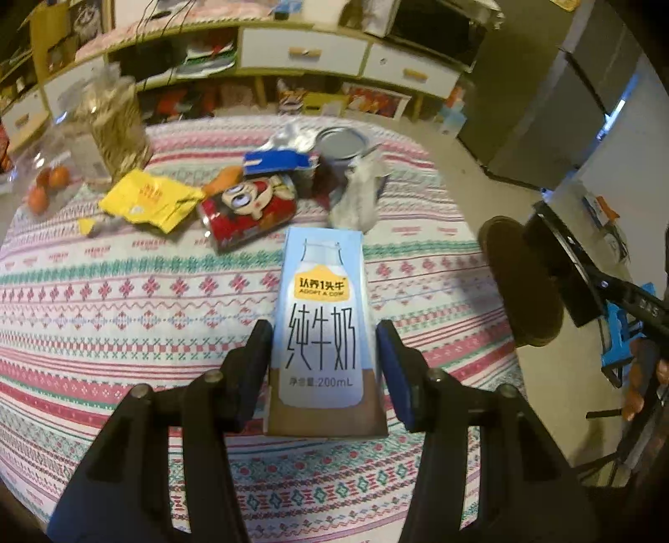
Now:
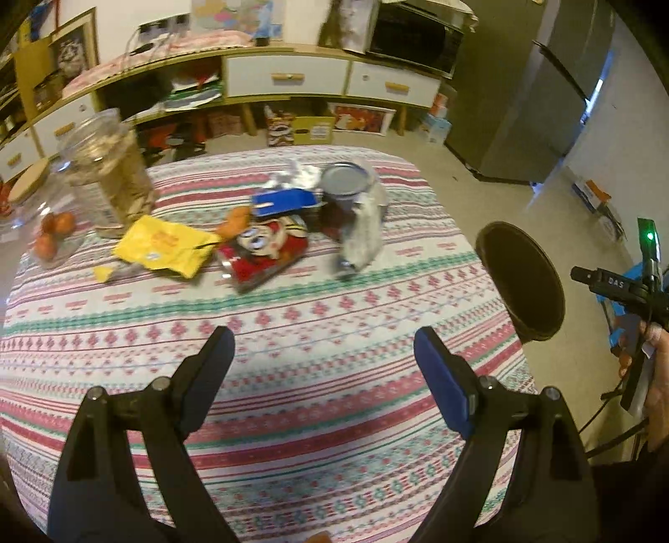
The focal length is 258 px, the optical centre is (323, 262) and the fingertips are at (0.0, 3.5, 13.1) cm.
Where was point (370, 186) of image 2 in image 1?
[367, 153]
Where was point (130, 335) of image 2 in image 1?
[104, 289]
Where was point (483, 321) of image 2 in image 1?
[477, 315]
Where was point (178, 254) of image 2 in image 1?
[161, 208]
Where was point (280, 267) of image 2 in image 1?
[263, 230]
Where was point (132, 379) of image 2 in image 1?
[99, 334]
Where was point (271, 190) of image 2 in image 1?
[264, 150]
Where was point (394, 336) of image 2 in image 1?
[378, 317]
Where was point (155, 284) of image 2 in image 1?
[135, 238]
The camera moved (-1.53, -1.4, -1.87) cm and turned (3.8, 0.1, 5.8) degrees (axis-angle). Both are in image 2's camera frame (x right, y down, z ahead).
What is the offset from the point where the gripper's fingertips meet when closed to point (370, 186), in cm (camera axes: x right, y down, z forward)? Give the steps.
In image 1: (367, 153)
Lens distortion: too large to triangulate
Depth ~ 24.2 cm
Right of the camera ~ 4.6 cm
Down from the camera ~ -7.4 cm
Offset = (right, down, depth) - fingertips = (4.6, -7.4, 24.2) - (0.0, 3.5, 13.1) = (4.6, -10.9, 11.1) cm
Between the fingers? no
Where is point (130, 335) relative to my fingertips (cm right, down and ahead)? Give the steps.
In image 1: (104, 289)
Lens distortion: too large to triangulate
Depth ~ 19.4 cm
Right of the camera ~ -19.0 cm
Down from the camera ~ 7.2 cm
Offset = (right, down, depth) - fingertips = (-19.0, 7.2, 19.4) - (0.0, 3.5, 13.1) = (-19.0, 3.7, 6.3) cm
Between the fingers? no
